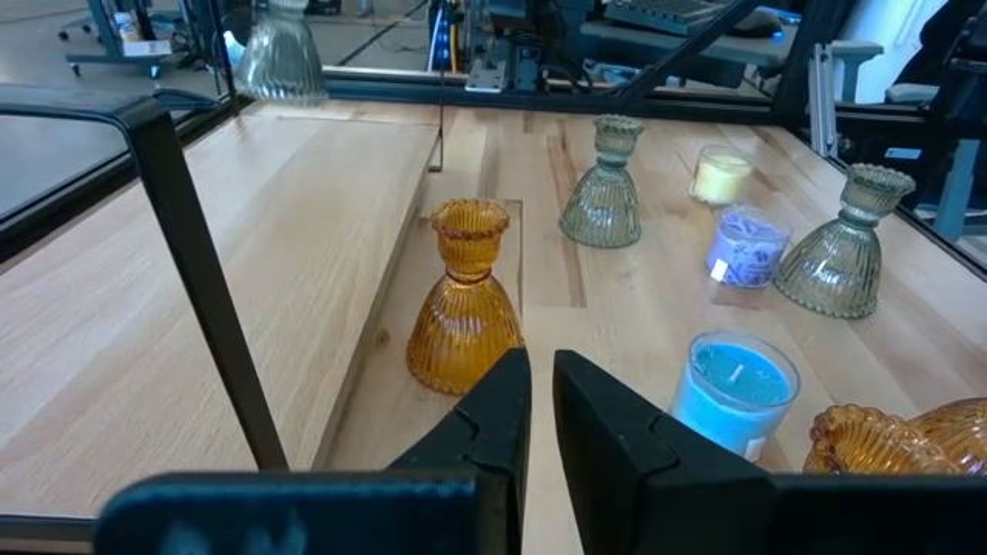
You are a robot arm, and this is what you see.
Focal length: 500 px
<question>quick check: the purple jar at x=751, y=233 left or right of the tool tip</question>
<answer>right</answer>
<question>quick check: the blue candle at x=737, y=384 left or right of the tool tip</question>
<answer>right</answer>
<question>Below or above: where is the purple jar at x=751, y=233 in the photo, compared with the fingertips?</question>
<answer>above</answer>
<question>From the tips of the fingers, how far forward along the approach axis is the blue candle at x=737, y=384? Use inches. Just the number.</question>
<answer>4.0</answer>
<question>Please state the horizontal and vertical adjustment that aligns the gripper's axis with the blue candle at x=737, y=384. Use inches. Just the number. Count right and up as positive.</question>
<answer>3.9, -2.6</answer>
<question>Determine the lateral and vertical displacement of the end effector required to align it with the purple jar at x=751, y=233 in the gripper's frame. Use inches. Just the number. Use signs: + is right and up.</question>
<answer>6.7, -1.3</answer>
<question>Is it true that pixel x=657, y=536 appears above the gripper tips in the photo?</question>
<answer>no</answer>
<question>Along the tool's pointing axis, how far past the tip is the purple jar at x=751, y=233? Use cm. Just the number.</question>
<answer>25.0</answer>
